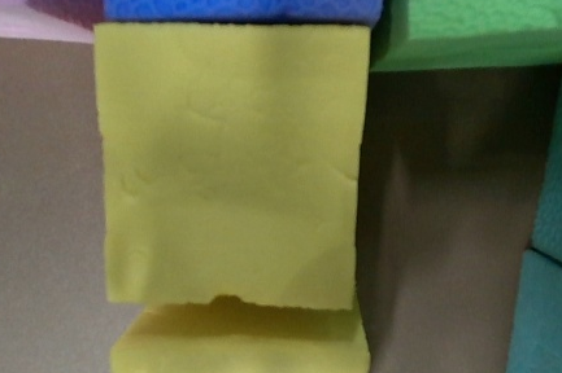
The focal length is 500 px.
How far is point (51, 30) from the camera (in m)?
0.14
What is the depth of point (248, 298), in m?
0.11
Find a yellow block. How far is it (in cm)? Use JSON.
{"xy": [231, 123], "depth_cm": 10.7}
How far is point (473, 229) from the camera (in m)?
0.17
